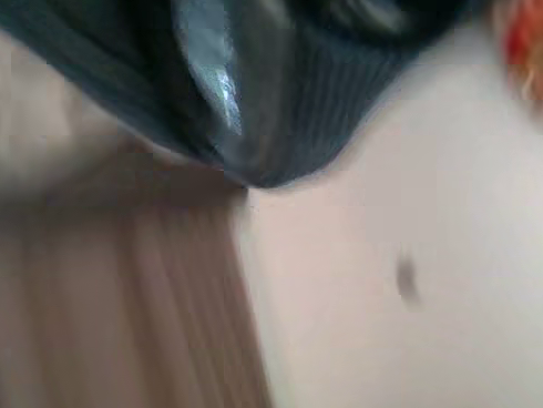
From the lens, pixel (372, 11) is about 7.1 centimeters away.
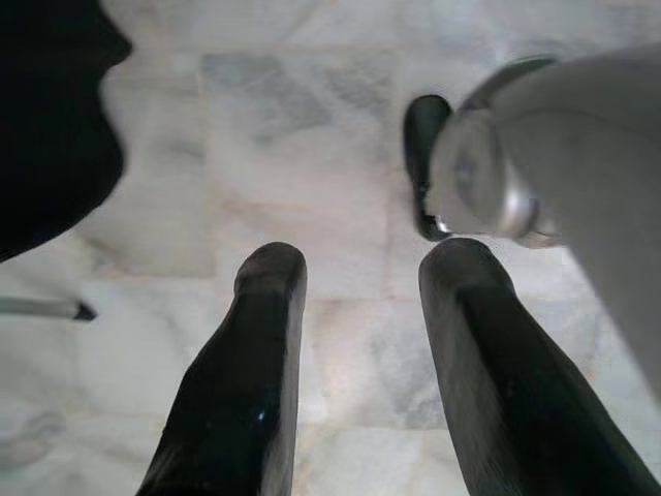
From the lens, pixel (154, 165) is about 59.6 centimeters away.
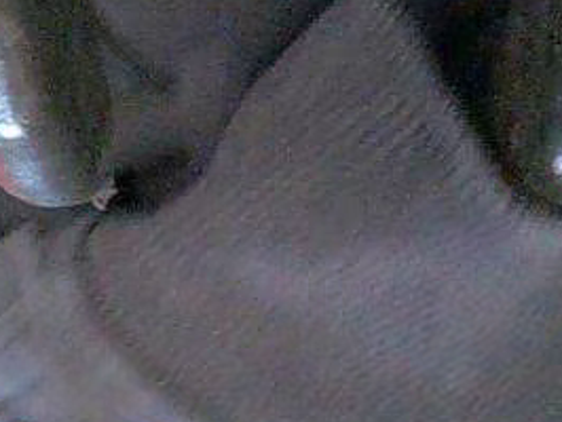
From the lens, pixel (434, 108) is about 9.3 centimeters away.
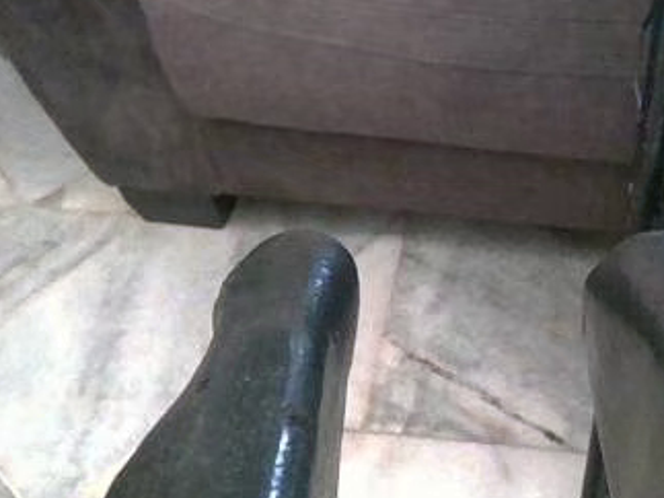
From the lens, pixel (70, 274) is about 104.2 centimeters away.
